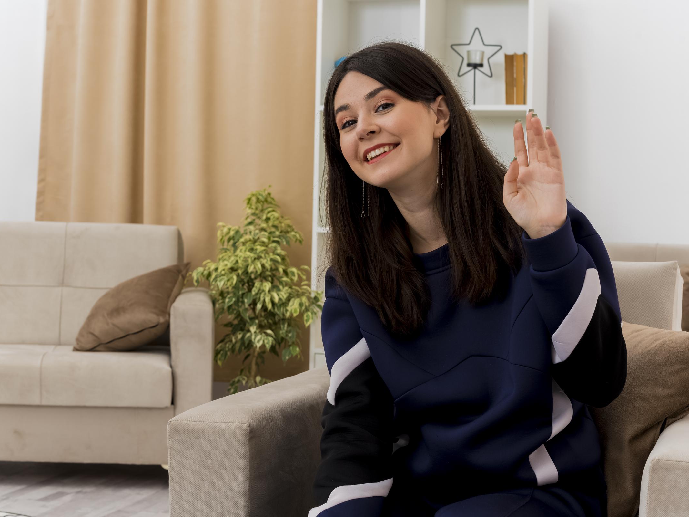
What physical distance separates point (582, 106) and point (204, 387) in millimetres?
2153

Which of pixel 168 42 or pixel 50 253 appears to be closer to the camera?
pixel 50 253

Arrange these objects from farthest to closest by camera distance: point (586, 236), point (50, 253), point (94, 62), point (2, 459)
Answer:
point (94, 62), point (50, 253), point (2, 459), point (586, 236)

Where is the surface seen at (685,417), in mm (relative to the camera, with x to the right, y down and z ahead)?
(574, 267, 1175)

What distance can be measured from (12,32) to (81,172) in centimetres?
89

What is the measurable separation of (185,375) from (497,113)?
1.74 m

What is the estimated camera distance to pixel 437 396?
42.1 inches

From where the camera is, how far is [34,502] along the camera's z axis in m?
2.30

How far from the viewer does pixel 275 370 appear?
356 cm

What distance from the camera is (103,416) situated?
2.47 m

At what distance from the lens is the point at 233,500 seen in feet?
3.51

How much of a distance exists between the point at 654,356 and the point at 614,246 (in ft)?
5.75

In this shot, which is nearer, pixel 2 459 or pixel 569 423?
pixel 569 423

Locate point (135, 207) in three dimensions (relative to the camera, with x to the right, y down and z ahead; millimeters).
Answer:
(-1103, -268, 3683)

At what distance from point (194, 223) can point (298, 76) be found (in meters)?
0.92

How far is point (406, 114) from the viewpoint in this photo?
3.76 feet

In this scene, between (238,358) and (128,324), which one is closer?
(128,324)

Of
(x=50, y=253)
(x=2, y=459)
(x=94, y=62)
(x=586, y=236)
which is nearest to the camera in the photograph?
(x=586, y=236)

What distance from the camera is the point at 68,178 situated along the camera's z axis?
12.2 feet

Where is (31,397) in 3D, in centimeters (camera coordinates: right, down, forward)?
(-110, 49, 244)

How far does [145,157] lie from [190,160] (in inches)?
9.4

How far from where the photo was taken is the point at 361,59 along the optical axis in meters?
1.19

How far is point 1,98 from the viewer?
3.76m
